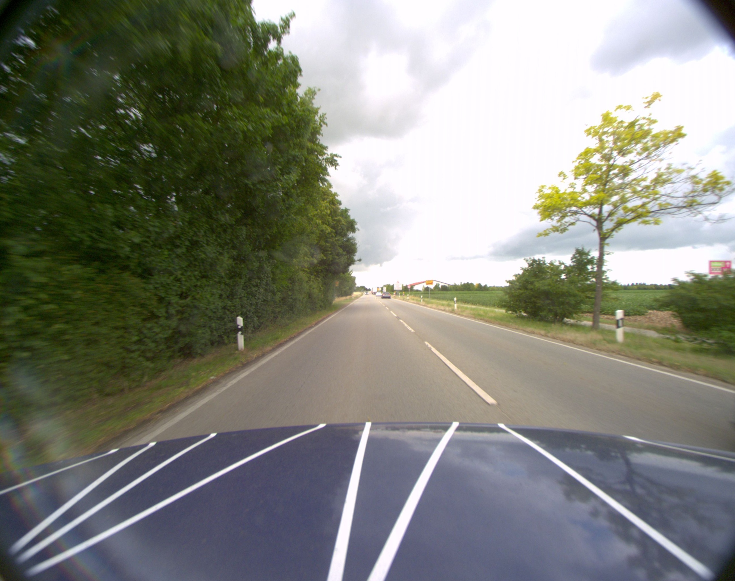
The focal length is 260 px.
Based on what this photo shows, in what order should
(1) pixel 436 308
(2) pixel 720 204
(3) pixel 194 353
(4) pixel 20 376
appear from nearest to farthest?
(4) pixel 20 376
(3) pixel 194 353
(2) pixel 720 204
(1) pixel 436 308

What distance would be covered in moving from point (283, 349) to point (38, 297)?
17.0 feet

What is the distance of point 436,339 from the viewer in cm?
870

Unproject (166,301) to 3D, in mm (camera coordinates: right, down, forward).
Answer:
(-3980, 151, 5064)

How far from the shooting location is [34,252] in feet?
10.3

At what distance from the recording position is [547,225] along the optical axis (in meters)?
9.04

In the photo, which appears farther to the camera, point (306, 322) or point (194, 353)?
point (306, 322)

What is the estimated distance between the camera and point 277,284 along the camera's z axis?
1015 centimetres

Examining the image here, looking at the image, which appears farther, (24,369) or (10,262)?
(24,369)

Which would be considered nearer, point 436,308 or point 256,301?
point 256,301

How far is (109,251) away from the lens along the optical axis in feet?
12.1

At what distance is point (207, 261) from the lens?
230 inches

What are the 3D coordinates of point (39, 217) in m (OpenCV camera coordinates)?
(-3.73, -0.86, 2.92)

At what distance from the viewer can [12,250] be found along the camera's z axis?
2925mm

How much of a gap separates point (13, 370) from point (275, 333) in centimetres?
788

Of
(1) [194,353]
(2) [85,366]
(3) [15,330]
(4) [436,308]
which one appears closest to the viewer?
(3) [15,330]

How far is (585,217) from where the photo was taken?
900 cm

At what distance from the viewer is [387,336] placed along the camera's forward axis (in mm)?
9620

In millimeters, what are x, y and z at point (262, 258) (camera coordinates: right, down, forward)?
(-3496, -1131, 8472)

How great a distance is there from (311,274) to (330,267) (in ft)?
7.16

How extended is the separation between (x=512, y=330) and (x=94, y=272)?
12149 mm

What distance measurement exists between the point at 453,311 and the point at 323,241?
10.4m

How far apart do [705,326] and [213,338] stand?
1157cm
